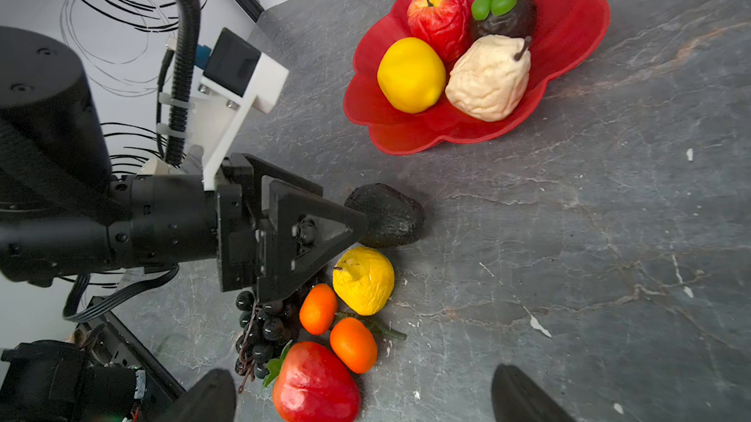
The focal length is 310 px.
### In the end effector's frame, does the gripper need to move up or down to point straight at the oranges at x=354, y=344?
down

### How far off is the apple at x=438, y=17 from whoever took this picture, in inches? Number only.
12.6

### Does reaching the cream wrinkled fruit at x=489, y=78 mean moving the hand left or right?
right

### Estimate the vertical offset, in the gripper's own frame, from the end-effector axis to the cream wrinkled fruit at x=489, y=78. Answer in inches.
up: 2.3

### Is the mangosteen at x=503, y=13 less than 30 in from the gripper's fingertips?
Yes.

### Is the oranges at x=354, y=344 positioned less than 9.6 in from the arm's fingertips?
Yes.

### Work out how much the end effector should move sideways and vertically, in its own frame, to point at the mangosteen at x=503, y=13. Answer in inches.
right: 5.2 / up: 4.1

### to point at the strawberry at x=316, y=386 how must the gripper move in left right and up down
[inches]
left: 1.3 / down: 5.7

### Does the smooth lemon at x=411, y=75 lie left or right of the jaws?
right

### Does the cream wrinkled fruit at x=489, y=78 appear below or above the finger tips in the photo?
Above.

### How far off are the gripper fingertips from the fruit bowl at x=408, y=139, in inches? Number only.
10.0

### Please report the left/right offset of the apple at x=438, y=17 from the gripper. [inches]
right: 3.2

